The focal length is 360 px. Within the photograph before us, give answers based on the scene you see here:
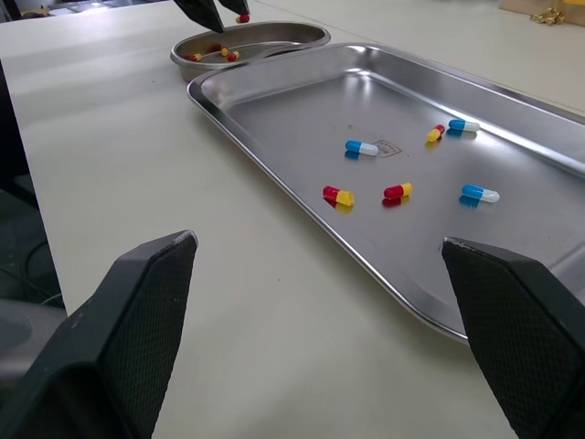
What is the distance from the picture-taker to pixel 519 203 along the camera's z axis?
0.691ft

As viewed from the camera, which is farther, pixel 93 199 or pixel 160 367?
pixel 93 199

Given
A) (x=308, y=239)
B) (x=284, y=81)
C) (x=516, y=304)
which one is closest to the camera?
(x=516, y=304)

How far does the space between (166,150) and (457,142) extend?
220mm

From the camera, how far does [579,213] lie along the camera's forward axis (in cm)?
20.4

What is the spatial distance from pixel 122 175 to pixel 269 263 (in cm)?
13.5

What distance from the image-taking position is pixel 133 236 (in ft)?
0.655

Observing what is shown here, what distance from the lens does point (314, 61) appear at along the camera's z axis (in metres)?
0.344

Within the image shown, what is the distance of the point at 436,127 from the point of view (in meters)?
0.270

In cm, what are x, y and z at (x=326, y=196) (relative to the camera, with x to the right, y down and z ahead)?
(2.0, -1.6, 21.3)

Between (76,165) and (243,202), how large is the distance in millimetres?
136

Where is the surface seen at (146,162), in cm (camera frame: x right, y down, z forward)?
(-10.6, -4.4, 25.6)

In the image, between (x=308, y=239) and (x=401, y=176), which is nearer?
(x=308, y=239)

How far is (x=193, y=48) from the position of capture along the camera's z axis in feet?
1.313

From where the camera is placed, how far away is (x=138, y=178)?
9.50 inches

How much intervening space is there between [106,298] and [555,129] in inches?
11.43

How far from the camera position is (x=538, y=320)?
0.064m

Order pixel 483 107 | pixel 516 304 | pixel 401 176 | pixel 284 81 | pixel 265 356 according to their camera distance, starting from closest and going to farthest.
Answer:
1. pixel 516 304
2. pixel 265 356
3. pixel 401 176
4. pixel 483 107
5. pixel 284 81

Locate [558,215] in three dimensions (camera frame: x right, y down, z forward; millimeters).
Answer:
(155, -5, 203)

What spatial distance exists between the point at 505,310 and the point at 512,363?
10 millimetres

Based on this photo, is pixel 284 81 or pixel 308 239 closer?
pixel 308 239

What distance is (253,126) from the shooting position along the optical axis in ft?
0.938

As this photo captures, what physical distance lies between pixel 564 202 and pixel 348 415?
0.186m
